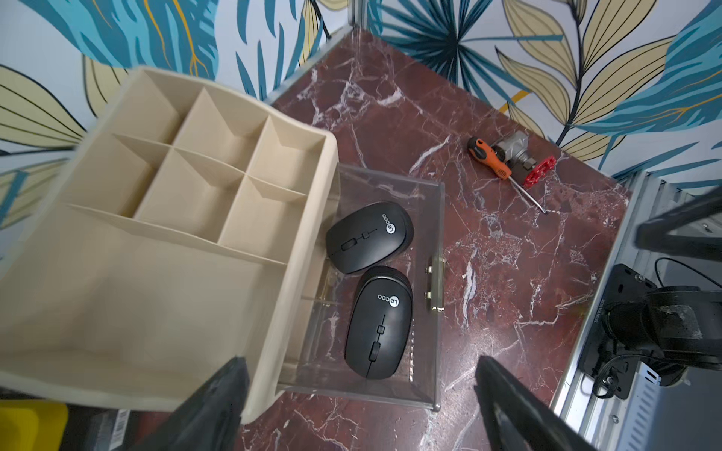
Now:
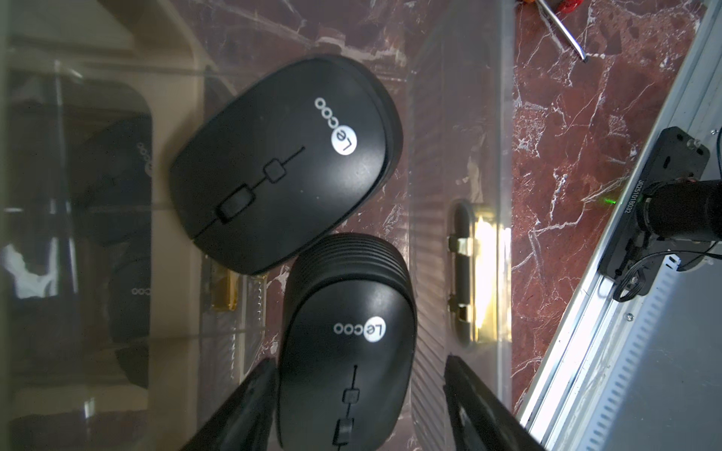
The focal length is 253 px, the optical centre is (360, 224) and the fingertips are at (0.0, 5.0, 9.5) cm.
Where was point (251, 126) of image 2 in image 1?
[360, 220]
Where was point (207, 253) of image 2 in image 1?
[333, 262]
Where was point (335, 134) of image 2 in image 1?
[388, 226]
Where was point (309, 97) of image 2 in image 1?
[380, 213]
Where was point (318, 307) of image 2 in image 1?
[372, 287]
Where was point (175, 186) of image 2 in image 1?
[327, 237]
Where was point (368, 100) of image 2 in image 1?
[401, 217]
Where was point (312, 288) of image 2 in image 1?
[370, 280]
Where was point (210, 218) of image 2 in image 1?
[338, 249]
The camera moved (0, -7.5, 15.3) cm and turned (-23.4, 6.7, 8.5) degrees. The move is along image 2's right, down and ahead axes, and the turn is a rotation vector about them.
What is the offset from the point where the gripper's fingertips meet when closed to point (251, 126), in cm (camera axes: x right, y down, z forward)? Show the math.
In image 1: (360, 220)
Lens distortion: small
With the camera's turn undone = (360, 220) rotated by (23.4, -6.7, -8.5) degrees = (320, 112)
Parallax in x = 320 − 251 = 69 px
Pixels from centre = 320 − 360 = -40 px
Depth = (focal length × move right − pixels from centre × move ahead) ÷ parallax = (253 × 0 − (-40) × 15.3) ÷ 69 = (0 − (-612)) ÷ 69 = 612 ÷ 69 = 8.9 cm
Right of the camera ≈ -3.8 cm
Down from the camera ≈ -3.2 cm
Offset = (right, down, depth) − fingertips = (-3.8, -3.2, 8.9) − (0.0, 5.0, 9.5) = (-3.8, -8.2, -0.6) cm
Between the fingers? no
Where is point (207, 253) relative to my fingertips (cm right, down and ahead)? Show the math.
In image 1: (333, 262)
Lens distortion: small
With the camera's turn undone = (333, 262) rotated by (23.4, -6.7, -8.5) degrees = (300, 163)
Parallax in x = 300 − 207 = 93 px
Pixels from centre = 300 − 360 = -60 px
Depth = (focal length × move right − pixels from centre × move ahead) ÷ parallax = (253 × 0 − (-60) × 15.3) ÷ 93 = (0 − (-918)) ÷ 93 = 918 ÷ 93 = 9.9 cm
Right of the camera = (x − centre x) × depth ÷ focal length = (207 − 360) × 9.9 ÷ 253 = -6.0 cm
Down from the camera = (y − centre y) × depth ÷ focal length = (253 − 224) × 9.9 ÷ 253 = 1.1 cm
Offset = (right, down, depth) − fingertips = (-6.0, 1.1, 9.9) − (0.0, 5.0, 9.5) = (-6.0, -3.9, 0.4) cm
Between the fingers? no
